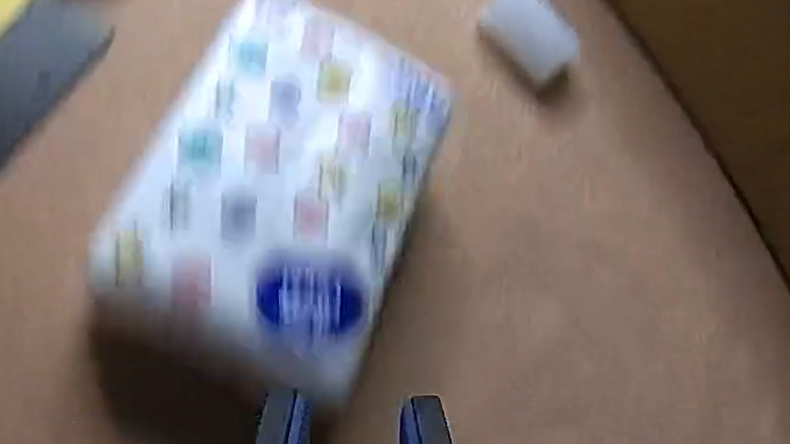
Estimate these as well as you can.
After a horizontal flip of the picture, would the white cap at column 521, row 19 sit further to the right or left than the white tissue pack?
left
If this photo were rotated a quarter turn clockwise, which part would the white tissue pack end up in, bottom or top?
top
If this photo were flipped upside down, would the white tissue pack appear below the white cap at column 521, row 19?
no
If the camera may only move in a straight line, which of the white cap at column 521, row 19 or the white tissue pack is the shorter trip to bump?
the white tissue pack
If you had to point to where the white cap at column 521, row 19 isn't, would you point right or left of centre?
left
